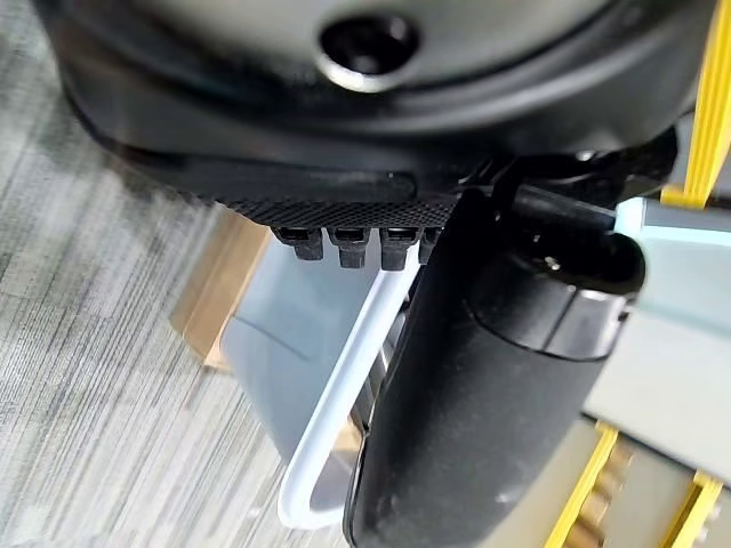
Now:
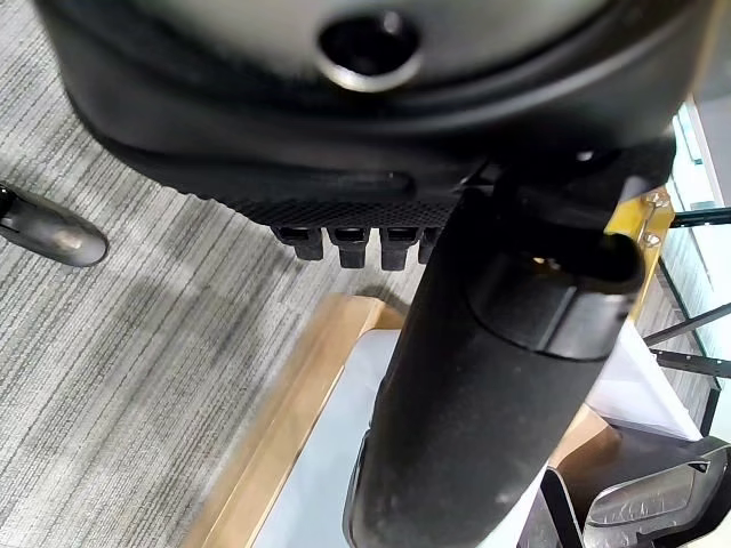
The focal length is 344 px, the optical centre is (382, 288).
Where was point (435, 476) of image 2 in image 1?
on the gripper
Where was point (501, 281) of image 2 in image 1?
on the gripper
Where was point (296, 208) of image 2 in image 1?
on the gripper
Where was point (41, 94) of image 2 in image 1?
out of view
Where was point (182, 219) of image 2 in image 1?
out of view
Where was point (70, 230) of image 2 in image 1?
out of view
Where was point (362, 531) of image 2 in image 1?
on the gripper
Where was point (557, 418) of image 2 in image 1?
on the gripper
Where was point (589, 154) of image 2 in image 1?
on the gripper
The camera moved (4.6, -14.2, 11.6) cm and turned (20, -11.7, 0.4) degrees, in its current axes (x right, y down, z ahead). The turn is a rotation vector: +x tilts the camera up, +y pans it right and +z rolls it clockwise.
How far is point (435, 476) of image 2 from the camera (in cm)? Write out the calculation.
In image 1: it moves with the camera, so can't triangulate
Depth by eye ≈ 7.1 cm
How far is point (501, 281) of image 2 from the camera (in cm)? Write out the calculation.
In image 1: it moves with the camera, so can't triangulate
Depth by eye ≈ 5.7 cm
